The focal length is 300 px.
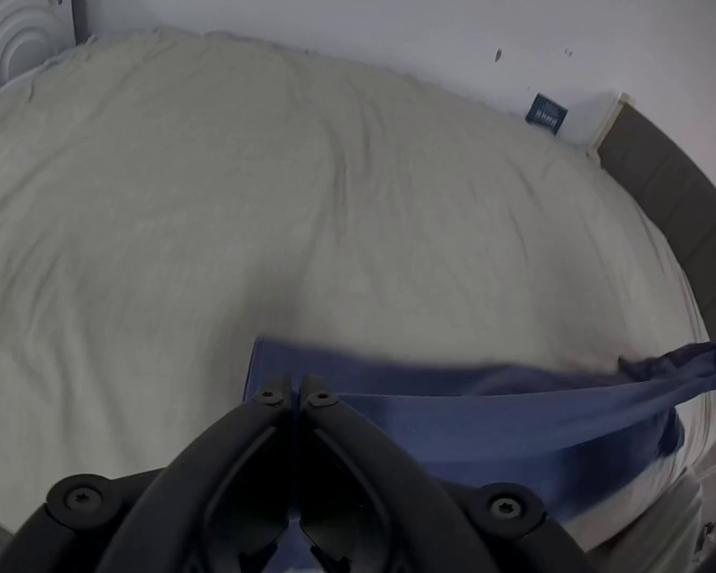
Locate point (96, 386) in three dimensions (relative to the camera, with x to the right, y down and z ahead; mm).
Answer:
(-179, 80, 156)

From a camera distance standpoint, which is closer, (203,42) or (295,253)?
(295,253)

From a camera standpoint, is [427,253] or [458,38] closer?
[427,253]

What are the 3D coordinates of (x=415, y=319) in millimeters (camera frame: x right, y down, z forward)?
(52, 30, 278)

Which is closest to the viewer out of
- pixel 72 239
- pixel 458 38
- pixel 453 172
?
pixel 72 239

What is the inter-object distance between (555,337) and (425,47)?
3.185ft

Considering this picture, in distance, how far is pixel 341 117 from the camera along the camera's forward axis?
1.467ft

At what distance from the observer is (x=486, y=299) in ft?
1.057

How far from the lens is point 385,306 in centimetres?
27.5

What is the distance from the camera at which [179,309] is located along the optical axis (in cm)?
21.1

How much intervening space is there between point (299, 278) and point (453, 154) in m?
0.389

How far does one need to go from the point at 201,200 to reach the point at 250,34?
2.993ft

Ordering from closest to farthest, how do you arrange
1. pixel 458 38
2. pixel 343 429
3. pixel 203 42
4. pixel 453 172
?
pixel 343 429 → pixel 453 172 → pixel 203 42 → pixel 458 38

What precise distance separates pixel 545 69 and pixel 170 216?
1.289 m

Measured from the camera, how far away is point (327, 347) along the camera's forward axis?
23.7 centimetres

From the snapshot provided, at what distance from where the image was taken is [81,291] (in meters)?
0.182

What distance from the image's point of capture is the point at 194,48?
527mm

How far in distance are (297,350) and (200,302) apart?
0.086 meters

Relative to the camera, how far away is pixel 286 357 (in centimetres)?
22.1

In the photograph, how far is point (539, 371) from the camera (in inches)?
11.59

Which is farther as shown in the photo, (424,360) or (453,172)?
(453,172)

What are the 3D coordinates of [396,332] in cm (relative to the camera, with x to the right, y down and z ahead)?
(3.4, 4.0, 26.4)

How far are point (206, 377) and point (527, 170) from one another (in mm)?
687
